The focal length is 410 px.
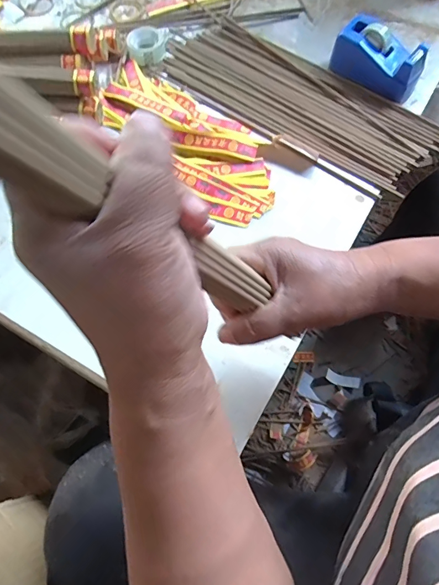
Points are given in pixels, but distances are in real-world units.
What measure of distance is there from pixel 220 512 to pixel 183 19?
1.925ft

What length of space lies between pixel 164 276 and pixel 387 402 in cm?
61.5

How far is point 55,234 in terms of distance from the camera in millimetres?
144

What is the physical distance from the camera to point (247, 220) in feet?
1.38

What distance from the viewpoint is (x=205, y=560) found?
189 millimetres

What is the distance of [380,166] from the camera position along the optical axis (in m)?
0.44

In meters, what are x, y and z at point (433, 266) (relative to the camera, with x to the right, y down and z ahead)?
(0.132, -0.016, 0.256)

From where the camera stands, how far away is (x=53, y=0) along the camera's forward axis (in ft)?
1.90

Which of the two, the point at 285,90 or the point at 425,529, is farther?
the point at 285,90

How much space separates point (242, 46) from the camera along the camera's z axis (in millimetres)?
516

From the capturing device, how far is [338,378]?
2.565 ft

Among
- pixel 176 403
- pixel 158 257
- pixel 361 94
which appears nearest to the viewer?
pixel 158 257

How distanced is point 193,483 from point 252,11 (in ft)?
1.97

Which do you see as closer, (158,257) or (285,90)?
(158,257)

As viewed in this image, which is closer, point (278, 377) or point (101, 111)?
point (278, 377)

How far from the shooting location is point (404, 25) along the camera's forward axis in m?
0.54

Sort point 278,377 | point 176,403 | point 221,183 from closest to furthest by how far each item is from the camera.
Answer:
point 176,403 → point 278,377 → point 221,183

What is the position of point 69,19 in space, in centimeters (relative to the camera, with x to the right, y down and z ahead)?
(-20.6, -37.4, 56.7)

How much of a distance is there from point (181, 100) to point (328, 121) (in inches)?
6.63

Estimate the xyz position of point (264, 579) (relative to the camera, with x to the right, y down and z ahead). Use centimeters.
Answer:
(2.3, 14.5, 20.8)

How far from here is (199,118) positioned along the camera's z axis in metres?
0.47

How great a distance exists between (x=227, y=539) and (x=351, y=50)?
49.4cm

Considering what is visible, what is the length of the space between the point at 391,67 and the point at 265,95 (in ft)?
0.46
